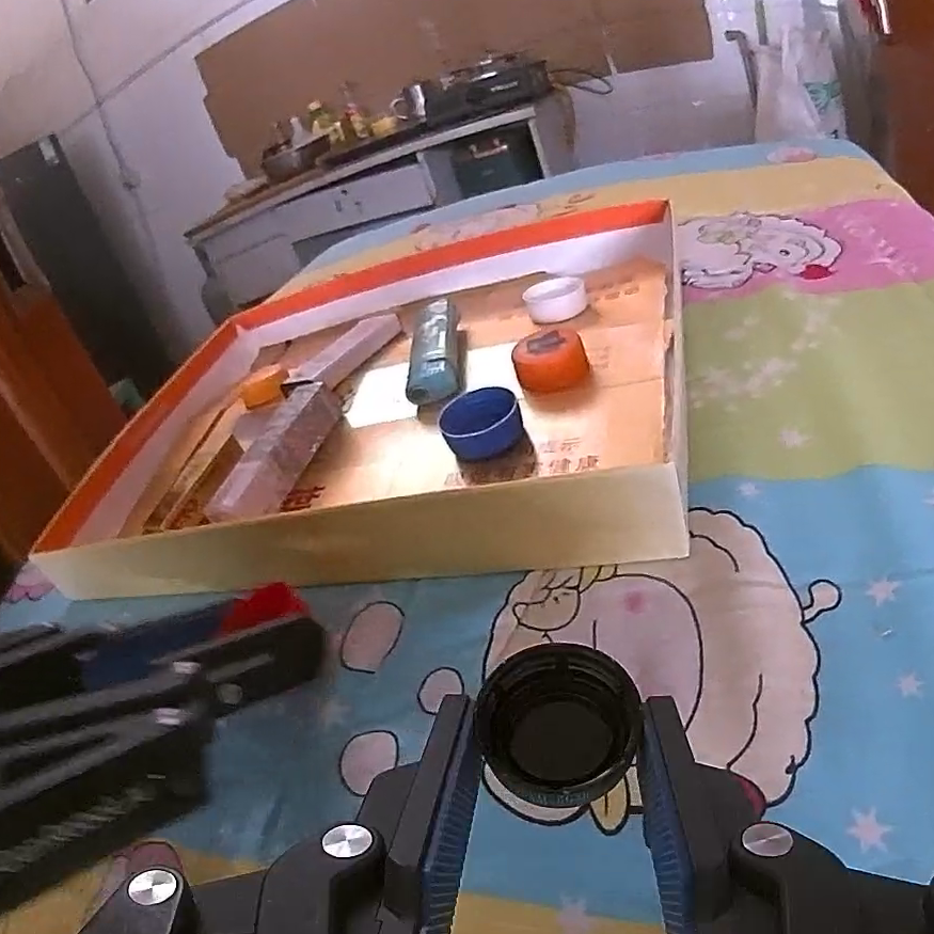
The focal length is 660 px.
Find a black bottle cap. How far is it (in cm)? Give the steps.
Position in the image: (560, 711)
Edges: (514, 656), (607, 790)
Span in pixels = sqrt((607 - 514)**2 + (790 - 656)**2) = 163 px
Physical span ~ 3.0 cm
Depth = focal length * physical span / span in pixels = 660 * 3.0 / 163 = 12.1 cm
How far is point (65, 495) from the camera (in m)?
0.360
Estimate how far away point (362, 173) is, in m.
1.582
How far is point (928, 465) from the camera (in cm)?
17.8
